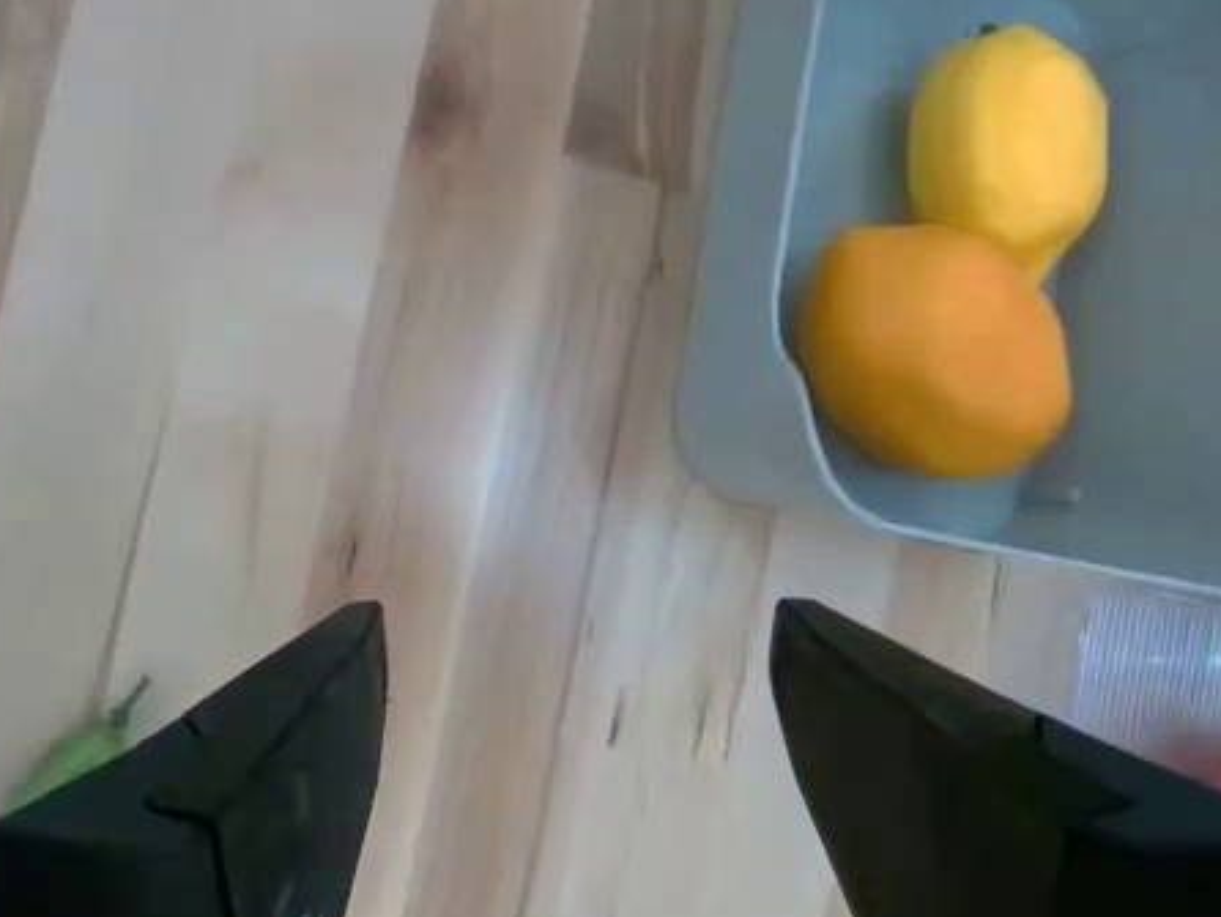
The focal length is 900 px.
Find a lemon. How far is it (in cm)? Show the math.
Location: (1008, 119)
Opposite edges: (916, 93), (1104, 189)
Apparent span = √((1104 − 916)² + (189 − 93)²) = 211 px
Actual span ≈ 5.7 cm
Distance from the camera = focal length × actual span ÷ apparent span = 900 × 5.7 ÷ 211 = 24.3 cm
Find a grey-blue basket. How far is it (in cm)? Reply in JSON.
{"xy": [1145, 406], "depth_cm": 25.3}
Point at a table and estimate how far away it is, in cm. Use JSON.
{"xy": [162, 324], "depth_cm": 22.7}
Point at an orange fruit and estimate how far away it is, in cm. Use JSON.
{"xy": [932, 346], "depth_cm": 22.0}
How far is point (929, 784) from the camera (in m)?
0.074
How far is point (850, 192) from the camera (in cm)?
27.2
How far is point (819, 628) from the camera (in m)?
0.096
